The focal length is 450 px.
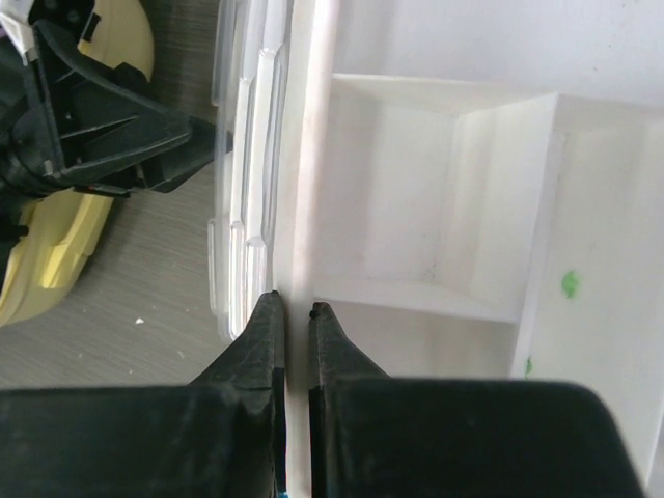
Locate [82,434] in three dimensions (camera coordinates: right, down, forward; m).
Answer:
(-0.018, 0.013, 0.031)

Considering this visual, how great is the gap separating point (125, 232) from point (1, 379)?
299 millimetres

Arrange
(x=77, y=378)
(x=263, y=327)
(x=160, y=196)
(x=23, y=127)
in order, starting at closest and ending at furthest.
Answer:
(x=263, y=327) → (x=23, y=127) → (x=160, y=196) → (x=77, y=378)

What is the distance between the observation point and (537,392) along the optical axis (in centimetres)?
3.5

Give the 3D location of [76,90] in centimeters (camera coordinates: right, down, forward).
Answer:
(-15.5, -9.6, 26.4)

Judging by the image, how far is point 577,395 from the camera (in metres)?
0.035

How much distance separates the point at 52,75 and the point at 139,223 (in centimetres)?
25.1

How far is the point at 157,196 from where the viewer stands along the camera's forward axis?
1.588ft

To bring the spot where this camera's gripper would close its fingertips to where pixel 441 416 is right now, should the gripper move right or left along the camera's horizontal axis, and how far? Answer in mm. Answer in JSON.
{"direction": "right", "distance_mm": 18}

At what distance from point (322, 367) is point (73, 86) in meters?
0.264

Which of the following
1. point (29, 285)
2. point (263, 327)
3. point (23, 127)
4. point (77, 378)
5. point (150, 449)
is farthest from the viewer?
point (77, 378)

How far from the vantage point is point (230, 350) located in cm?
9.3

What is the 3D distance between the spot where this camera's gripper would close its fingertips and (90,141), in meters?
0.198

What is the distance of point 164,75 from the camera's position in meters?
0.471

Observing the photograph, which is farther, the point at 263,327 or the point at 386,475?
the point at 263,327

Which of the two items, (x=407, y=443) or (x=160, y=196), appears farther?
(x=160, y=196)

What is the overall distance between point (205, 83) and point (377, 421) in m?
0.480

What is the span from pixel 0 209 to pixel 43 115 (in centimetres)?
11.0

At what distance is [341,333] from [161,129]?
7.98 inches

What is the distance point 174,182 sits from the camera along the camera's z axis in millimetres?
318

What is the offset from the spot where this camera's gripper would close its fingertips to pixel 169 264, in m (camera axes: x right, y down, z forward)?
(-0.168, -0.003, 0.336)

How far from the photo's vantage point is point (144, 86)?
1.097ft

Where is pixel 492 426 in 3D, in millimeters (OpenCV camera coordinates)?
(12, 13, 33)

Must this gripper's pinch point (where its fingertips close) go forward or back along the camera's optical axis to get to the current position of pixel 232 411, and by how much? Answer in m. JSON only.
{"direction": "back", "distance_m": 0.110}

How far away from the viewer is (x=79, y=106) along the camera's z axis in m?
0.264

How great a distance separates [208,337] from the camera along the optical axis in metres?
0.475
